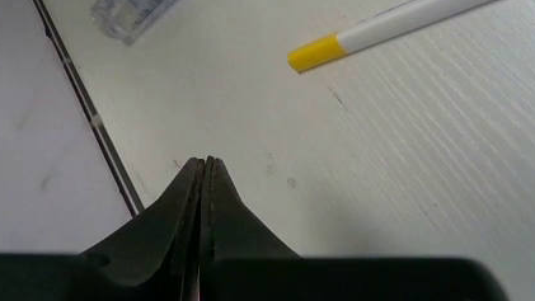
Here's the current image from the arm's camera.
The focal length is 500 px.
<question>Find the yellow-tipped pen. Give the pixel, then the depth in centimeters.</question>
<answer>(423, 12), 23 cm</answer>
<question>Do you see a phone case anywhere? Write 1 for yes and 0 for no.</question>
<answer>0</answer>
